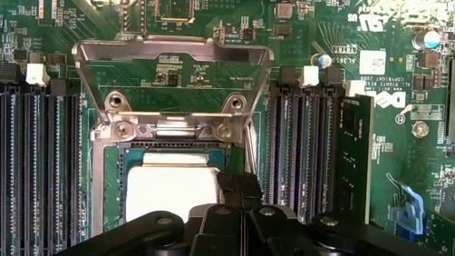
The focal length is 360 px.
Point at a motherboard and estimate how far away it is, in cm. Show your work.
Pixel: (378, 18)
Edges: (5, 83), (452, 83)
Apparent span = 452 - 5 = 447 px
Real span ≈ 20.9 cm
Depth = focal length · real span / apparent span = 360 · 20.9 / 447 = 16.8 cm
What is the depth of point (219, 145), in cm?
16.5
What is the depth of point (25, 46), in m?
0.161
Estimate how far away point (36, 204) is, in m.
0.161
